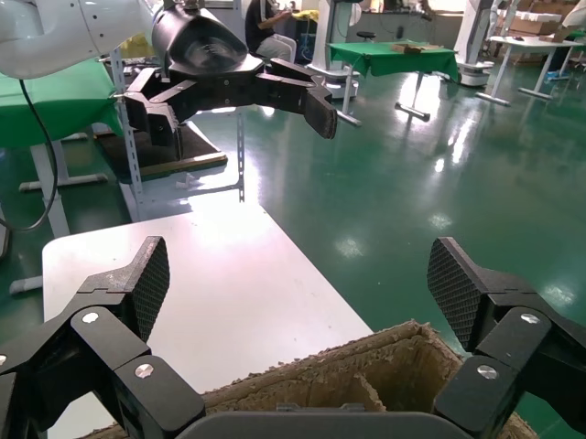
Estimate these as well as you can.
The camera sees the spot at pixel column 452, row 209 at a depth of 2.63 meters.
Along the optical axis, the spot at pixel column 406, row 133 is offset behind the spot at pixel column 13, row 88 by 2.47 meters.
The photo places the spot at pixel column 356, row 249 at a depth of 2.19 meters.
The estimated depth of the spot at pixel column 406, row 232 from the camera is 2.37 meters.
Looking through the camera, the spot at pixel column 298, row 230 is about 2.32 meters away.
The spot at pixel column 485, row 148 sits 3.59 meters from the camera.
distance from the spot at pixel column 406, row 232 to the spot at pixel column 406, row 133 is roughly 1.73 meters
